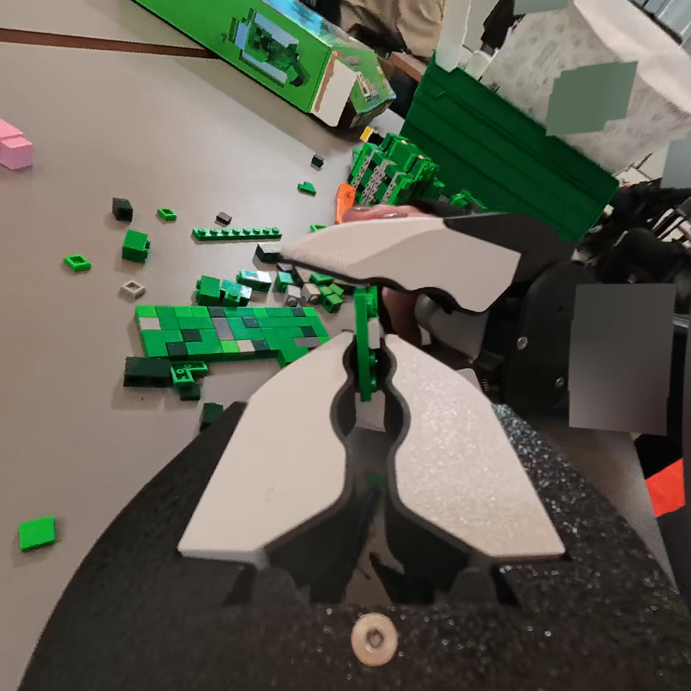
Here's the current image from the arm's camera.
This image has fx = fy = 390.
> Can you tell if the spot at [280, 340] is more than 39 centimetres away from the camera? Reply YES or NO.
NO
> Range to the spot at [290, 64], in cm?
roughly 49.9 centimetres
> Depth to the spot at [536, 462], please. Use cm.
roughly 7.6 centimetres
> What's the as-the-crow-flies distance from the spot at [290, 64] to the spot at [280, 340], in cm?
roughly 44.0 centimetres
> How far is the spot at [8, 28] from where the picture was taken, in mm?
roughly 334 millimetres
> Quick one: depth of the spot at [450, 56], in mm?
roughly 465 millimetres
